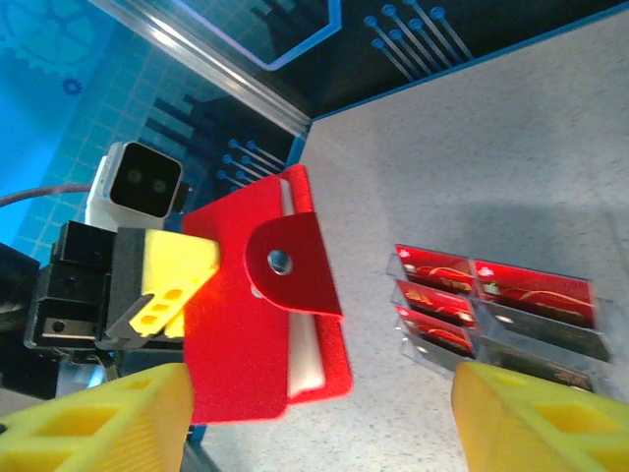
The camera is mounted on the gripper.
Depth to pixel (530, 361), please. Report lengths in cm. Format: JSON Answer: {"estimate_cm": 30.0}
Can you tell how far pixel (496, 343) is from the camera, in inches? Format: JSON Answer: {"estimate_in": 12.5}
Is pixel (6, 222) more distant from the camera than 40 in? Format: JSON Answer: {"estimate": false}
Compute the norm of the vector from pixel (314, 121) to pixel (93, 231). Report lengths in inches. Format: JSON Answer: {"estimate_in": 27.6}
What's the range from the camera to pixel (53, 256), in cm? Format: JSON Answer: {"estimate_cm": 20.6}
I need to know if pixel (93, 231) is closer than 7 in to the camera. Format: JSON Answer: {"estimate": false}
